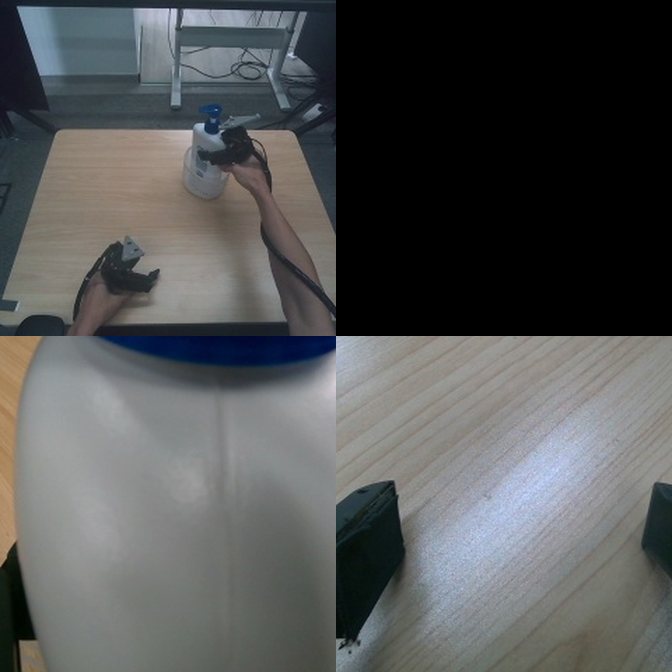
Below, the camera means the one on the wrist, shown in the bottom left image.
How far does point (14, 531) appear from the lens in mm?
245

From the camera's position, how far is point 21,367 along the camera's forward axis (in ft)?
1.280

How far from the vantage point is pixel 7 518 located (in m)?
0.250

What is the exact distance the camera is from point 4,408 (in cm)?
33.7
